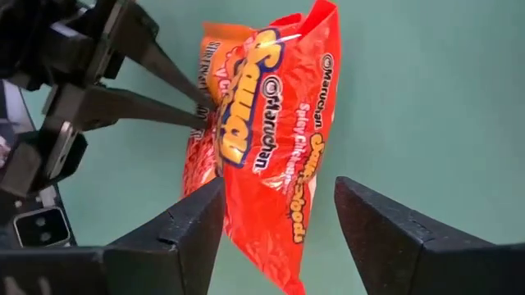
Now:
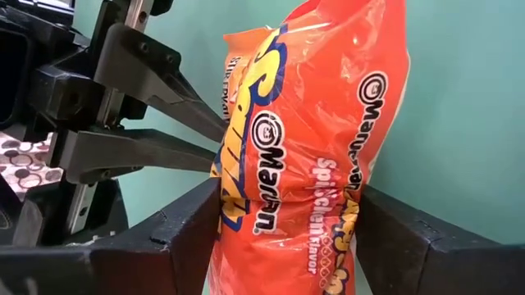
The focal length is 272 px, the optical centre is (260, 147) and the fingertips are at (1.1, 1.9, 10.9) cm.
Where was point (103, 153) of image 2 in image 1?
[104, 106]
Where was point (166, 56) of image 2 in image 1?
[152, 29]
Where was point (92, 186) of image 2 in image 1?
[73, 136]
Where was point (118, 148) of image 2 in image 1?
[118, 103]
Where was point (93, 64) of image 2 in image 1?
[98, 28]
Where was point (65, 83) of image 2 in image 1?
[78, 42]
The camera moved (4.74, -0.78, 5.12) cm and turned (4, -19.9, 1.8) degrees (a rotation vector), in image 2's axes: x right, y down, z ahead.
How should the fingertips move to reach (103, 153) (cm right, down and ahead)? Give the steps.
In image 1: (104, 106)
Lens distortion: small
Without the rotation = (104, 106) rotated by (-4, 19.9, -1.8) degrees = (212, 132)
Disparity in x = 212 - 103 = 109 px
Pixels from centre = 212 - 260 = -48 px
Depth = (focal length · move right - pixels from centre · move ahead) / disparity = (272 · 4.74 - (-48) · 5.12) / 109 = (1289.28 - (-245.76)) / 109 = 1535.04 / 109 = 14.1 cm
Right of the camera = (x - centre x) · depth / focal length = (103 - 260) · 14.1 / 272 = -8.1 cm
Down from the camera = (y - centre y) · depth / focal length = (153 - 147) · 14.1 / 272 = 0.3 cm
Offset = (right, down, depth) - fingertips = (-8.1, 0.3, 14.1) - (1.1, 1.9, 10.9) = (-9.2, -1.6, 3.2) cm
Would closing now pinch that exact spot? no
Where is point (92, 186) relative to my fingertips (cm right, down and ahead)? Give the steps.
In image 1: (73, 136)
Lens distortion: small
Without the rotation = (73, 136) rotated by (-4, 19.9, -1.8) degrees = (189, 159)
Disparity in x = 189 - 92 = 97 px
Pixels from centre = 189 - 260 = -71 px
Depth = (focal length · move right - pixels from centre · move ahead) / disparity = (272 · 4.74 - (-71) · 5.12) / 97 = (1289.28 - (-363.52)) / 97 = 1652.8 / 97 = 17.0 cm
Right of the camera = (x - centre x) · depth / focal length = (92 - 260) · 17.0 / 272 = -10.5 cm
Down from the camera = (y - centre y) · depth / focal length = (186 - 147) · 17.0 / 272 = 2.4 cm
Offset = (right, down, depth) - fingertips = (-10.5, 2.4, 17.0) - (1.1, 1.9, 10.9) = (-11.6, 0.5, 6.1) cm
Would closing now pinch that exact spot? no
